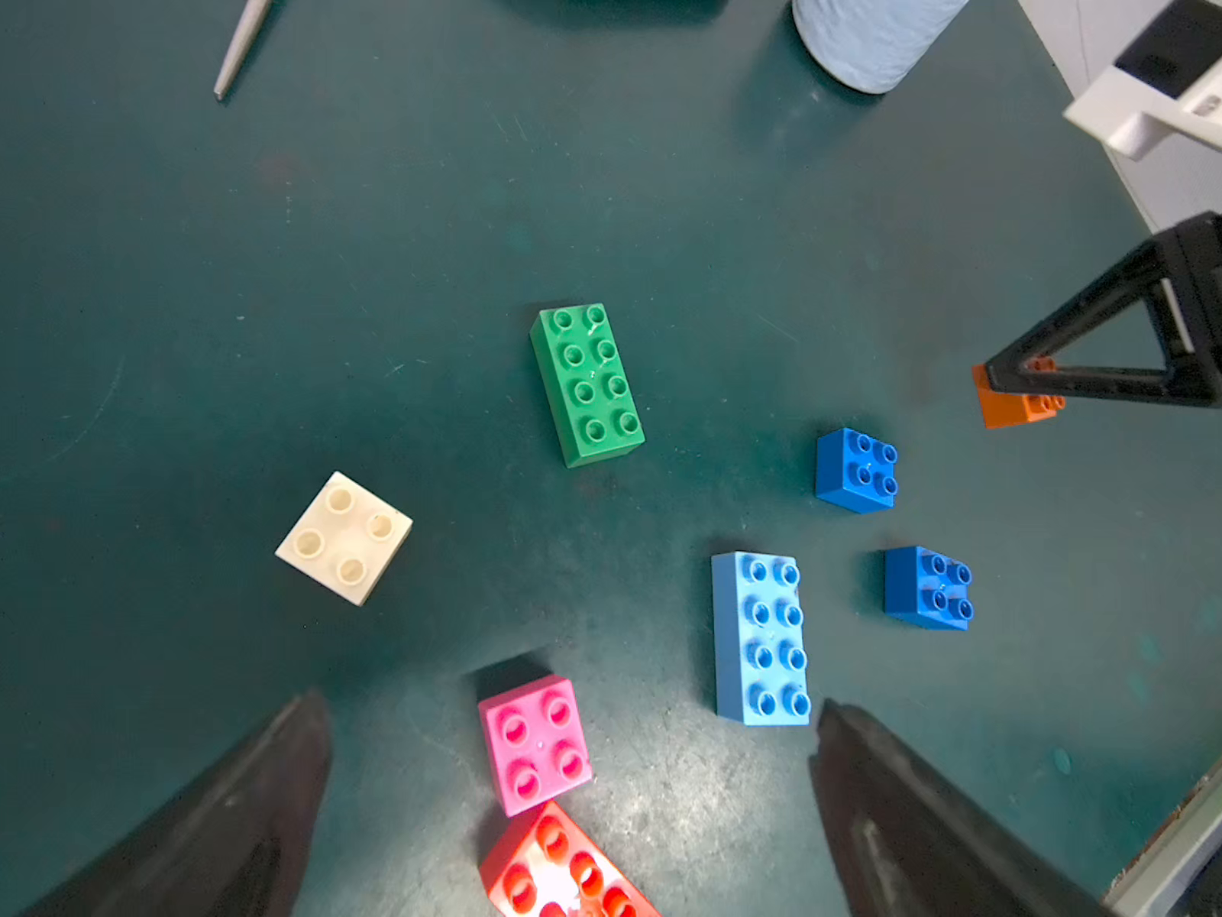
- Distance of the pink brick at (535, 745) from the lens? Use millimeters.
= 173
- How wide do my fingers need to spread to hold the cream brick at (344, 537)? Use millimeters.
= 31
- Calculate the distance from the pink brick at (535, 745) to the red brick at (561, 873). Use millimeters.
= 37
